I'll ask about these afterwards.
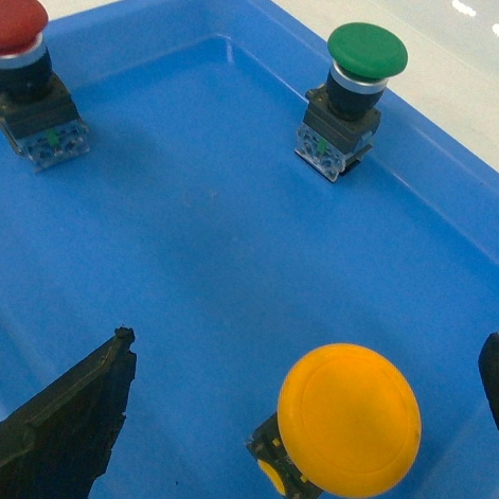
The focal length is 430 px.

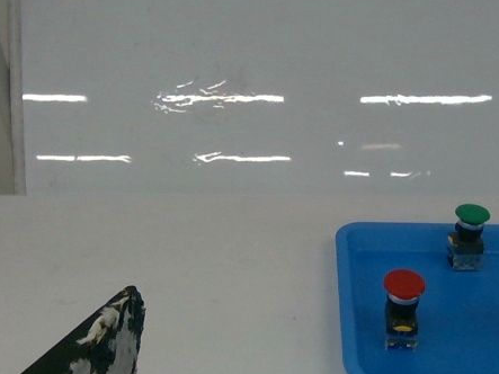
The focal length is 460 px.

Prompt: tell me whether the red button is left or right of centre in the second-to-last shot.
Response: Left

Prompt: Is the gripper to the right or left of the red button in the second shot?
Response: Left

